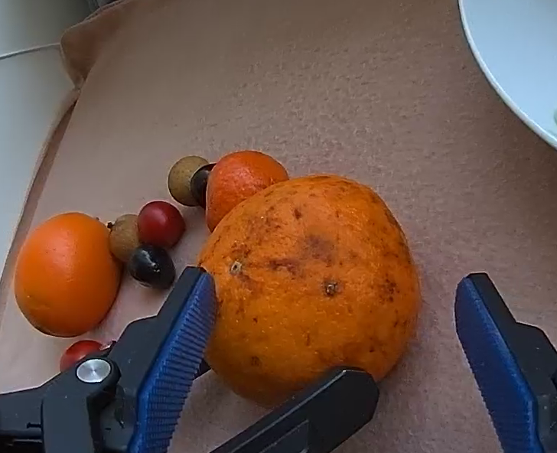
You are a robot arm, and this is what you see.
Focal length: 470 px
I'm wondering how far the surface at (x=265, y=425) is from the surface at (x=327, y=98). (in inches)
6 inches

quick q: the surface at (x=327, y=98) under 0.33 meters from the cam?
yep

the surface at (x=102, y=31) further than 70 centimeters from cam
nope

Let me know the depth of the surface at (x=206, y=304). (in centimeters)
12 centimeters

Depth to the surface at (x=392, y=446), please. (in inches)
5 inches

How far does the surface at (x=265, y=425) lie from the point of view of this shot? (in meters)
0.10 meters

